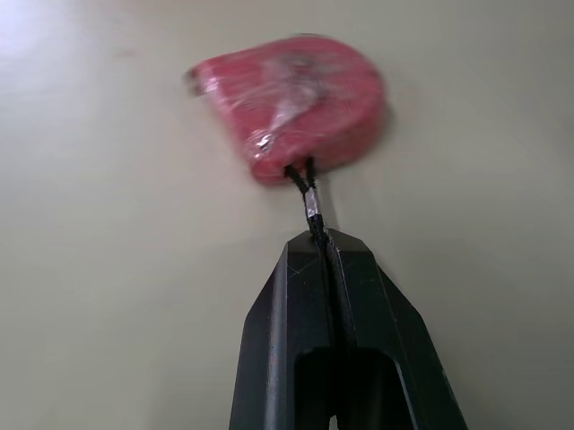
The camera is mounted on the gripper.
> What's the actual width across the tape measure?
2 inches
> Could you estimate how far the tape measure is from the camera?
4 inches
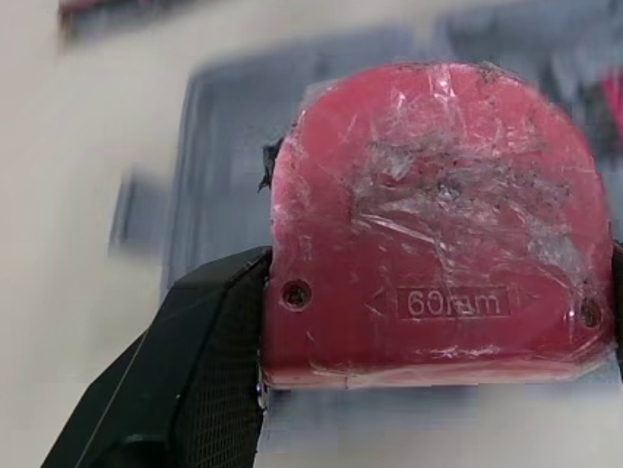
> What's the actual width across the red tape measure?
2 inches
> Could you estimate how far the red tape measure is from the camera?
4 inches
